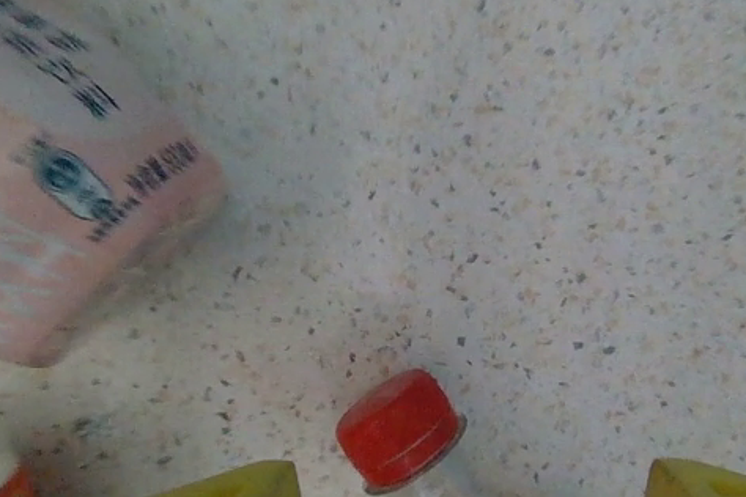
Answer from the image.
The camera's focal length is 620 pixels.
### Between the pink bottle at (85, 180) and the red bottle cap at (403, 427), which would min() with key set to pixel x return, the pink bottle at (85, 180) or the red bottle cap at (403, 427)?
The pink bottle

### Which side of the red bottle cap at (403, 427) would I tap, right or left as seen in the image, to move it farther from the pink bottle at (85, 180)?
Left

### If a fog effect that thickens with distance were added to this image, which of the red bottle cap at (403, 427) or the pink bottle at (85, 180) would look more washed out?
The red bottle cap

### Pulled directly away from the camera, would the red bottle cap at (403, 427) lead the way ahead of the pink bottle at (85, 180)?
Yes

